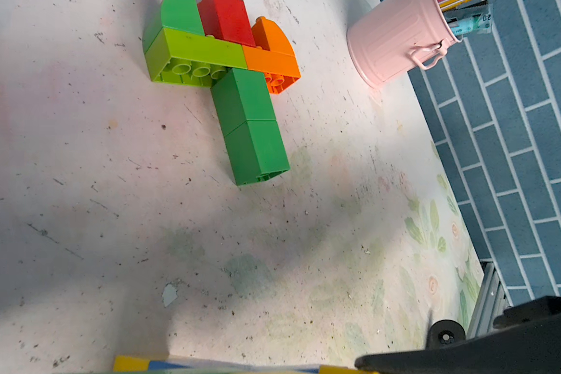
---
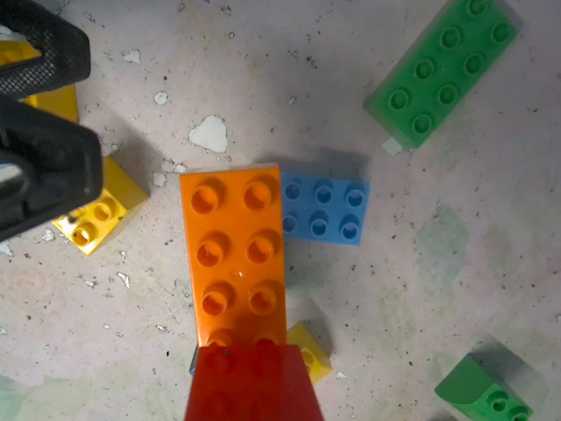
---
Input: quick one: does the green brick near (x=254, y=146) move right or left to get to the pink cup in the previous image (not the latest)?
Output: Right.
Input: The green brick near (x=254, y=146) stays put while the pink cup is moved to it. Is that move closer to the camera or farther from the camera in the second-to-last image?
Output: Closer.
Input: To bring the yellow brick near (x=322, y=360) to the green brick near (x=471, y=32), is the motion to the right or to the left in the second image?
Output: Right.
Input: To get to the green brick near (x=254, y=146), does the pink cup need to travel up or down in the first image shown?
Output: Down.
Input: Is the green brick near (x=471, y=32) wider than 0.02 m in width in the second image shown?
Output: Yes.
